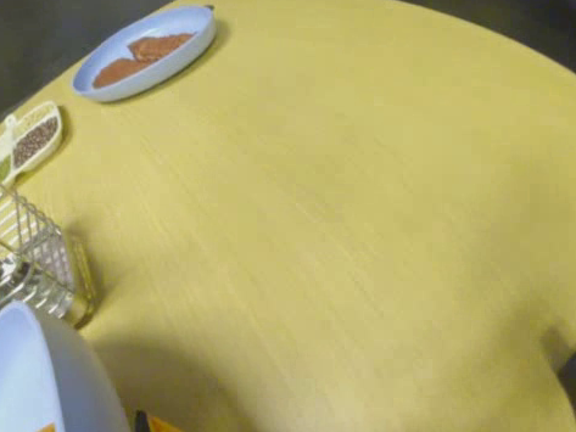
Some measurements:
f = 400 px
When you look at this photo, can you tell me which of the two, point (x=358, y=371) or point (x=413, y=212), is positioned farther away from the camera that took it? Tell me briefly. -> It's point (x=413, y=212).
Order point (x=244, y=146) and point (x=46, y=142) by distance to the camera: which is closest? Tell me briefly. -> It looks like point (x=244, y=146) is nearer.
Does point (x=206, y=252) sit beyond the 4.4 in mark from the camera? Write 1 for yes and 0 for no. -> 1
